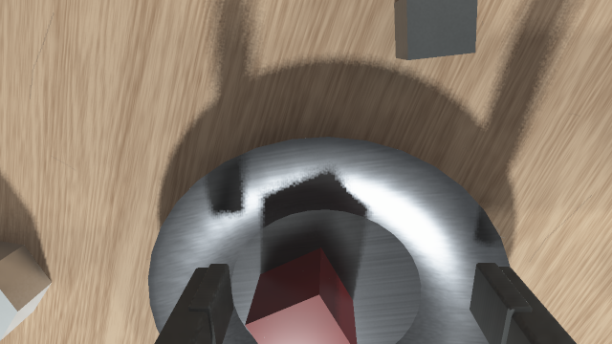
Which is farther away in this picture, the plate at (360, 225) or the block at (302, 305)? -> plate
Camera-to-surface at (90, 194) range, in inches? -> 6.1
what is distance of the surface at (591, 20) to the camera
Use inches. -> 4.8
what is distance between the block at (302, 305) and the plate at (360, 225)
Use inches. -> 1.6
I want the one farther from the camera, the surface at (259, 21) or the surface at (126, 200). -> surface at (126, 200)
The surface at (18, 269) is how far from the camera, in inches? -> 6.3
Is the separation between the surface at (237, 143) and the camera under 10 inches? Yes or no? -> Yes
